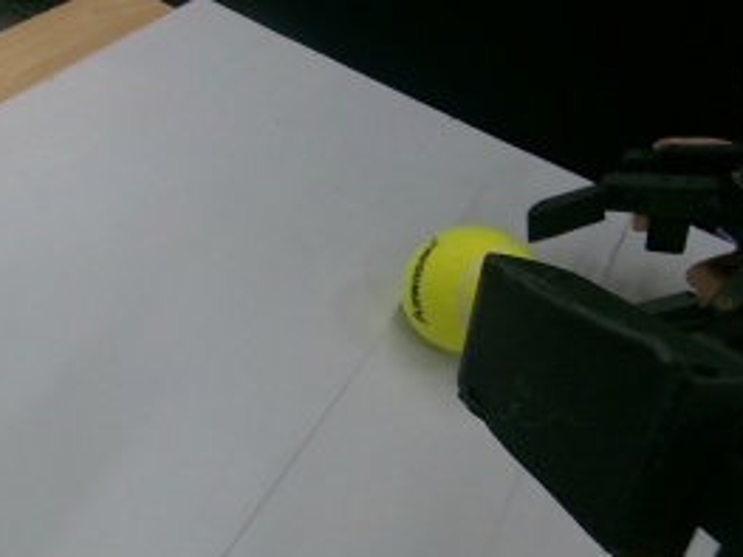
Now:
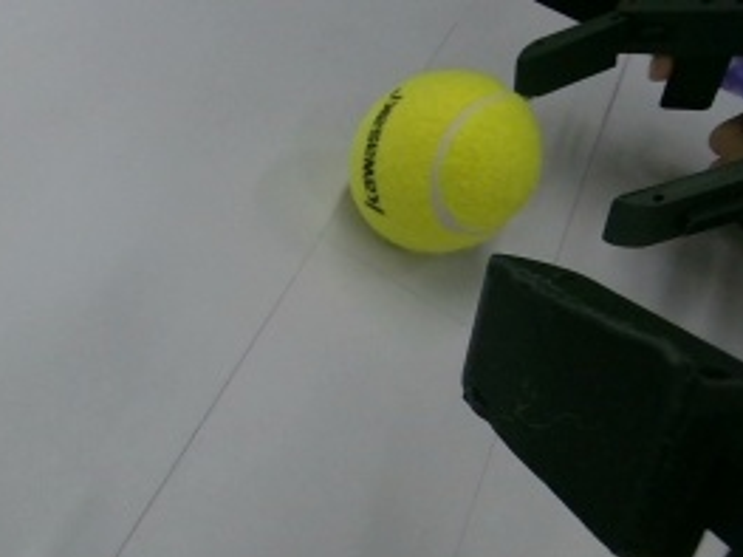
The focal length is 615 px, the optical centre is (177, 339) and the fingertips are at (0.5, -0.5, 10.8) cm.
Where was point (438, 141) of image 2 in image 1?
[465, 274]
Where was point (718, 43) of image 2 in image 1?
[678, 208]
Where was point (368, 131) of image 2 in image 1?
[414, 265]
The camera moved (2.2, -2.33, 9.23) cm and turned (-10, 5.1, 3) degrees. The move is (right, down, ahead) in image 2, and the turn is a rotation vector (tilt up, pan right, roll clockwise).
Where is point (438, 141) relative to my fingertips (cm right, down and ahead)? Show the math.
In image 1: (465, 274)
Lens distortion: small
Corrected for the turn = (465, 274) rotated by (10, -5.1, -3) degrees = (403, 153)
Shift in x = 403 − 438 = -35 px
Pixels from centre = 403 − 177 = 226 px
Depth = (focal length × move right − pixels from centre × move ahead) ÷ shift = (615 × 2.2 − 226 × 9.23) ÷ (-35) = (1353 − 2085.98) ÷ (-35) = -732.98 ÷ (-35) = 20.9 cm
Right of the camera = (x − centre x) × depth ÷ focal length = (438 − 177) × 20.9 ÷ 615 = 8.9 cm
Down from the camera = (y − centre y) × depth ÷ focal length = (141 − 339) × 20.9 ÷ 615 = -6.7 cm
From the fingertips = (right, down, depth) − fingertips = (8.9, -6.7, 20.9) − (0.5, -0.5, 10.8) = (8.4, -6.2, 10.1) cm
Would the fingertips close on that exact spot? no
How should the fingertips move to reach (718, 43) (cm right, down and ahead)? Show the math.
In image 1: (678, 208)
Lens distortion: small
Corrected for the turn = (678, 208) rotated by (10, -5.1, -3) degrees = (607, 78)
Shift in x = 607 − 718 = -111 px
Pixels from centre = 607 − 177 = 430 px
Depth = (focal length × move right − pixels from centre × move ahead) ÷ shift = (615 × 2.2 − 430 × 9.23) ÷ (-111) = (1353 − 3968.9) ÷ (-111) = -2615.9 ÷ (-111) = 23.6 cm
Right of the camera = (x − centre x) × depth ÷ focal length = (718 − 177) × 23.6 ÷ 615 = 20.8 cm
Down from the camera = (y − centre y) × depth ÷ focal length = (43 − 339) × 23.6 ÷ 615 = -11.4 cm
From the fingertips = (right, down, depth) − fingertips = (20.8, -11.4, 23.6) − (0.5, -0.5, 10.8) = (20.3, -10.9, 12.8) cm
Would the fingertips close on that exact spot? no
